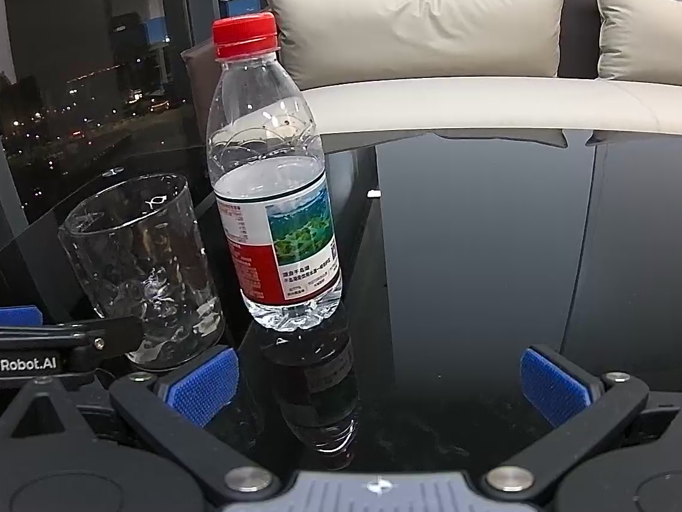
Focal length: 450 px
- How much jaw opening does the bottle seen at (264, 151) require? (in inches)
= 2.4
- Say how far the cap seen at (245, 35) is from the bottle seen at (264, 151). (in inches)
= 2.4
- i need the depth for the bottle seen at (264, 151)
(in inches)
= 8.3
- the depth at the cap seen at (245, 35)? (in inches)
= 7.6
